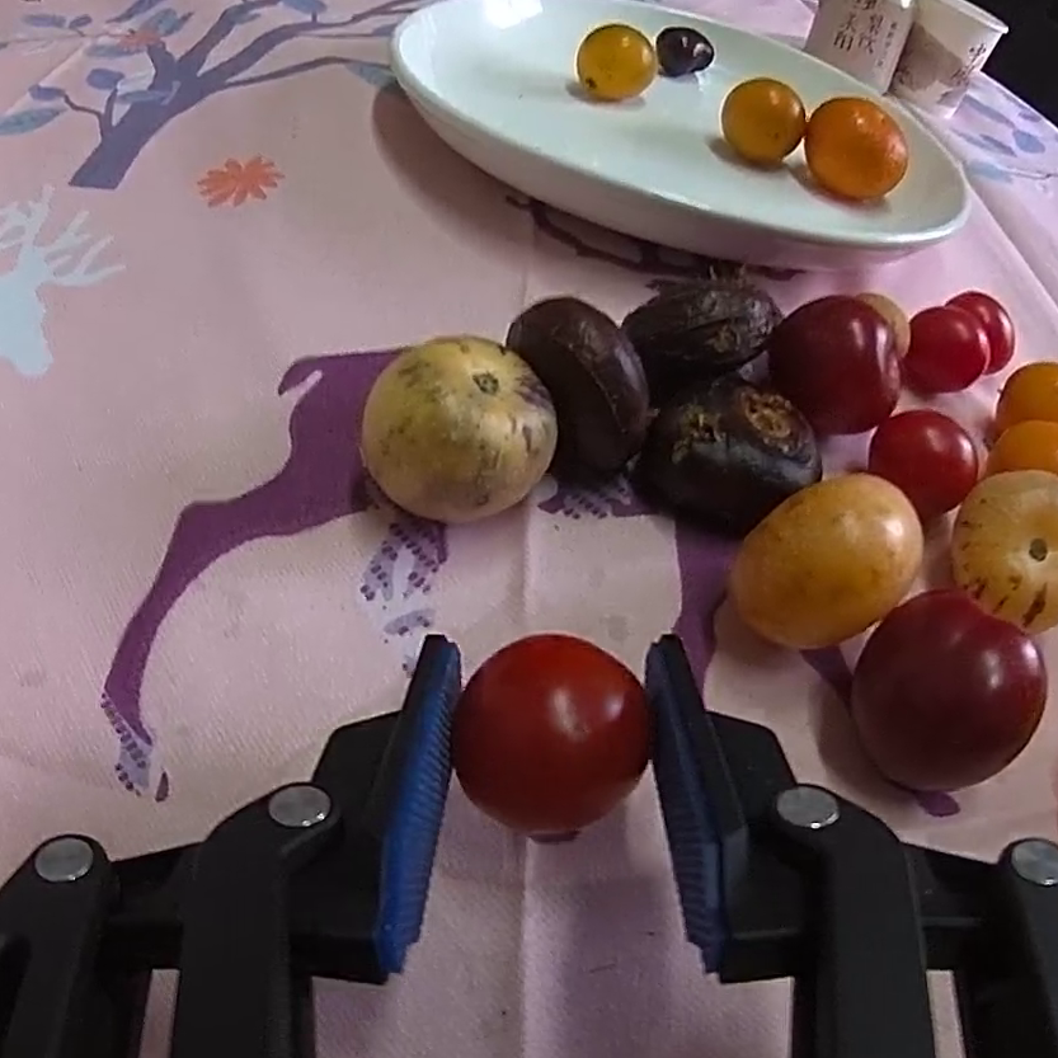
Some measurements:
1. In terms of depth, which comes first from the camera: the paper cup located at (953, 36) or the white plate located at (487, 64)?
white plate
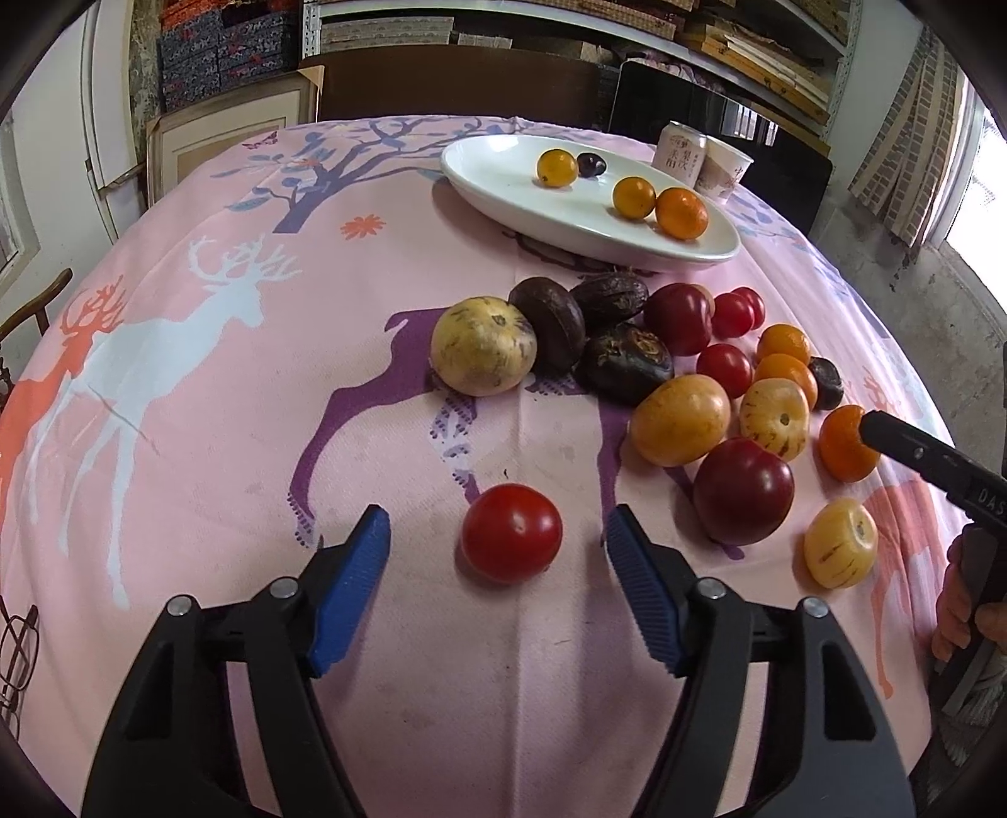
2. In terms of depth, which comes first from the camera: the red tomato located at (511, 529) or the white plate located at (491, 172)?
red tomato
